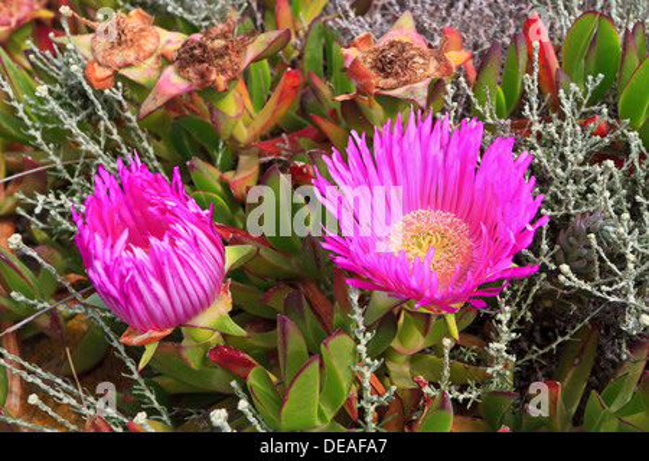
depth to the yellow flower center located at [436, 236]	401 mm
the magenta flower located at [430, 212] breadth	78 mm
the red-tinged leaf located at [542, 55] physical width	11 mm
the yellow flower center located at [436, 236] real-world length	30 mm
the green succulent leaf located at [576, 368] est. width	12 mm
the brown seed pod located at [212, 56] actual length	30 mm
